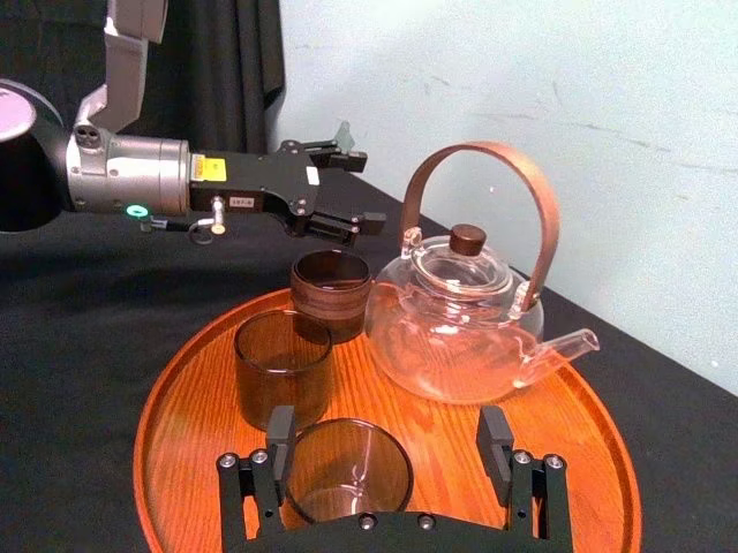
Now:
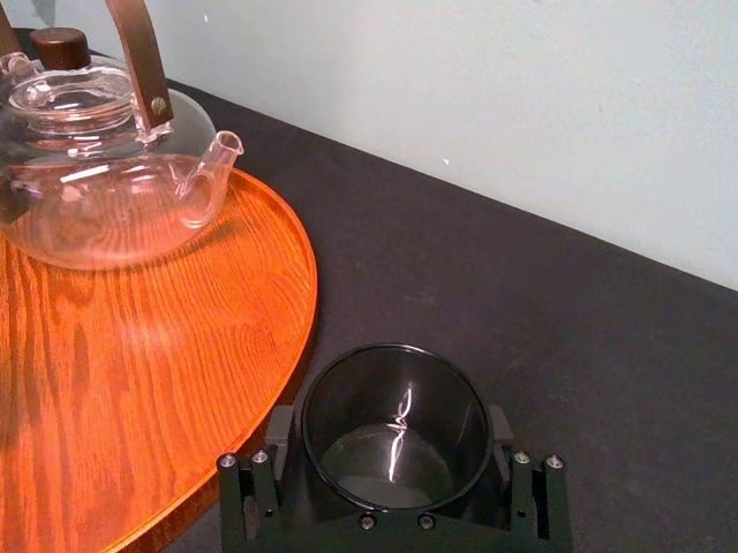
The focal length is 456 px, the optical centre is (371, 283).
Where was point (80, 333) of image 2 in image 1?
[430, 455]
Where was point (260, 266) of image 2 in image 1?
[563, 432]
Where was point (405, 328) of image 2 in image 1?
[717, 540]
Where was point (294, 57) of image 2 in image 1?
[575, 240]
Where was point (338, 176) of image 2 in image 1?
[607, 354]
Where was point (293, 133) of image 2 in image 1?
[555, 299]
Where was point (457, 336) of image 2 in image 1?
out of view
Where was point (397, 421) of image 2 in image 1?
out of view
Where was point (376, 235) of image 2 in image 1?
[660, 427]
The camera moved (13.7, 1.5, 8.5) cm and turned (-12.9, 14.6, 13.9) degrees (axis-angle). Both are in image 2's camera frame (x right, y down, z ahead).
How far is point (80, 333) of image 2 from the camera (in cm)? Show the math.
Same point in image 1: (430, 455)
Lens distortion: small
Corrected for the turn = (430, 455) rotated by (12.9, -14.6, -13.9) degrees = (339, 341)
Shift in x = 339 − 80 = 259 px
Pixels from centre = 339 − 371 = -32 px
Depth = (focal length × move right − pixels from centre × move ahead) / shift = (456 × 13.7 − (-32) × 8.5) / 259 = (6247.2 − (-272)) / 259 = 6519.2 / 259 = 25.2 cm
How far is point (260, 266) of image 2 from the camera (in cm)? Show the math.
Same point in image 1: (563, 432)
Lens distortion: small
Corrected for the turn = (563, 432) rotated by (12.9, -14.6, -13.9) degrees = (448, 287)
Shift in x = 448 − 260 = 188 px
Pixels from centre = 448 − 371 = 77 px
Depth = (focal length × move right − pixels from centre × move ahead) / shift = (456 × 13.7 − 77 × 8.5) / 188 = (6247.2 − 654.5) / 188 = 5592.7 / 188 = 29.7 cm
